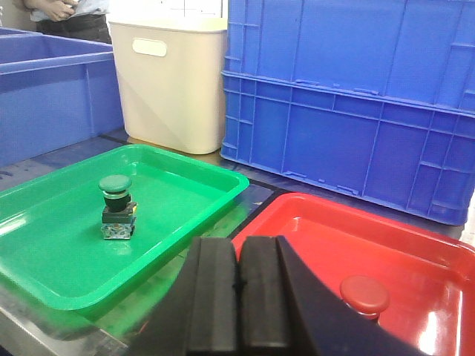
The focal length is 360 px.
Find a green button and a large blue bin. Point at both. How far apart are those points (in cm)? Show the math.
Green button: pixel (116, 183), depth: about 43.3 cm
Large blue bin: pixel (60, 100), depth: about 68.1 cm
Offset across the image: about 23.4 cm
Depth offset = 68.1 - 43.3 = 24.8 cm
Straight-line distance = sqrt(offset across the image^2 + depth offset^2) = sqrt(23.4^2 + 24.8^2) = 34.1 cm
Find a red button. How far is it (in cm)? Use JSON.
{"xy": [364, 293], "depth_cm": 29.1}
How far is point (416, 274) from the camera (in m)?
0.42
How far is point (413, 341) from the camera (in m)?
0.34
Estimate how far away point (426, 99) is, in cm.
48.6
